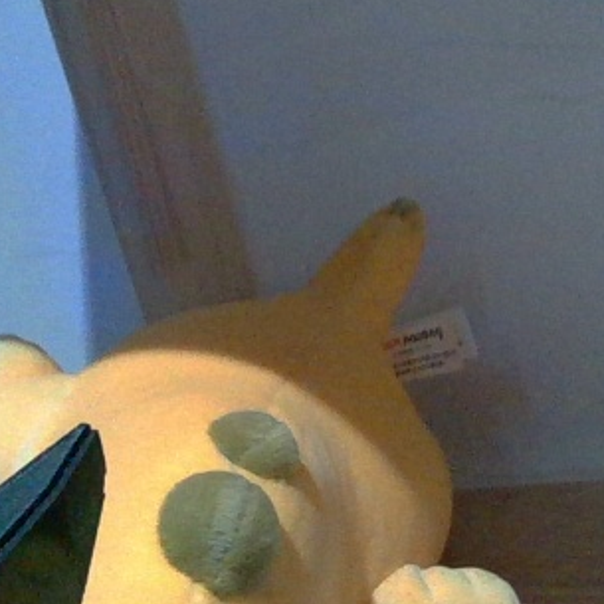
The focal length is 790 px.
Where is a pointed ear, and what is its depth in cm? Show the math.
Location: (367, 276)
Opposite edges: (349, 237), (412, 278)
Apparent span = sqrt((412 - 349)^2 + (278 - 237)^2) = 75 px
Actual span ≈ 3.2 cm
Depth = focal length * actual span / apparent span = 790 * 3.2 / 75 = 33.7 cm
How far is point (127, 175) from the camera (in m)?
0.380
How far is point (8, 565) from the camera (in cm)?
7.7
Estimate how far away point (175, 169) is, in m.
0.398
